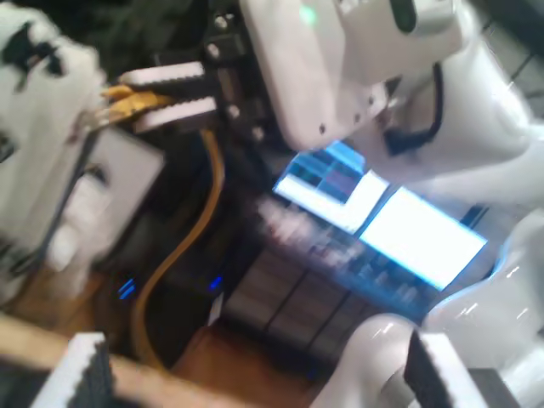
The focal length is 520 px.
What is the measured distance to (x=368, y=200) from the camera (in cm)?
194.8

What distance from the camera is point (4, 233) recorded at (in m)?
1.073

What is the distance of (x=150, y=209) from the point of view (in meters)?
2.189

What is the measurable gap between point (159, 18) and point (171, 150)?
61.8cm

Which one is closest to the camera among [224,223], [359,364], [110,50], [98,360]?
[98,360]

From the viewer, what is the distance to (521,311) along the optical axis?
534 mm

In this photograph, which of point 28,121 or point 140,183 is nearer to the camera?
point 28,121

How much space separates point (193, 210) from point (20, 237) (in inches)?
43.91

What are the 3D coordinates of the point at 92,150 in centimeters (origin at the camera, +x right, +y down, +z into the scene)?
(-38.9, -12.5, 112.2)

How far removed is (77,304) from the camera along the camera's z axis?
2066 millimetres

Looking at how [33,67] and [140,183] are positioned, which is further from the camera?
[140,183]

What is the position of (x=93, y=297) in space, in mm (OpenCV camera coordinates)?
(-726, 359, 2104)

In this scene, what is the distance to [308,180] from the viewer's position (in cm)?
188.4

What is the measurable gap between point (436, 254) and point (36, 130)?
1.588m

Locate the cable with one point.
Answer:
[183, 246]

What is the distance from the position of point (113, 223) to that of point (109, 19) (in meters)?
0.915

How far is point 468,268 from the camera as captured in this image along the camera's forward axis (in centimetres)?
210.0

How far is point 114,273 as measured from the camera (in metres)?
2.043
